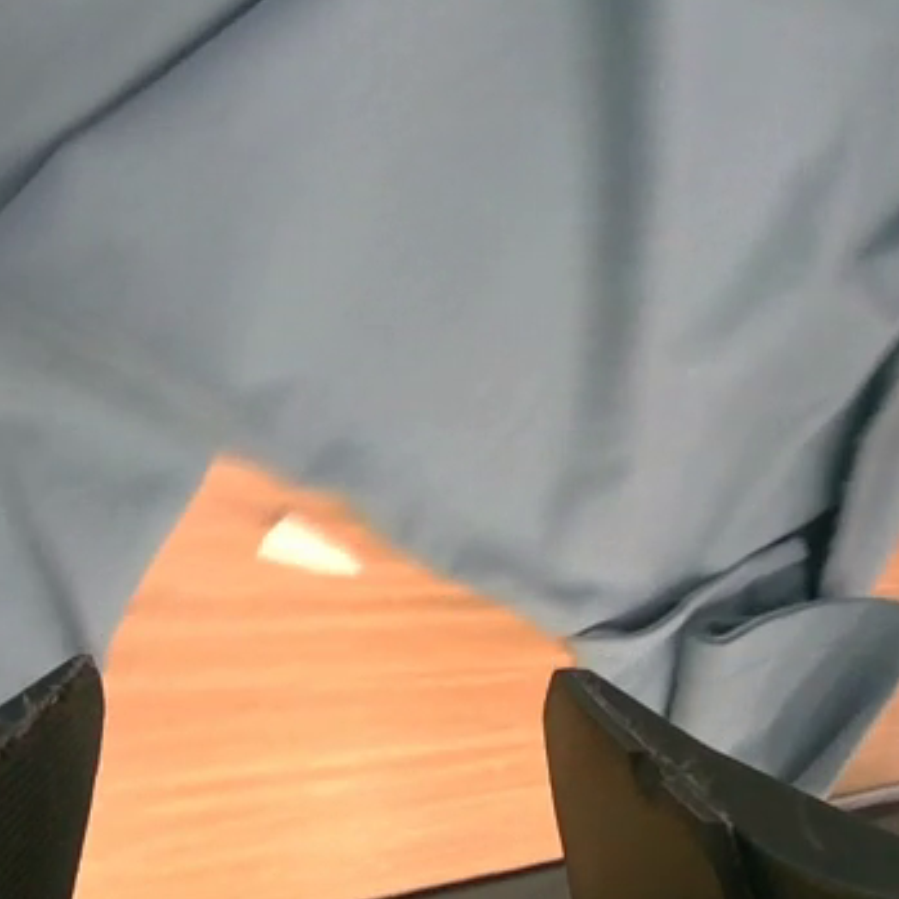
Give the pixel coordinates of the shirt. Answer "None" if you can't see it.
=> column 506, row 271
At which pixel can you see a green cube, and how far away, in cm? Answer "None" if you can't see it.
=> None
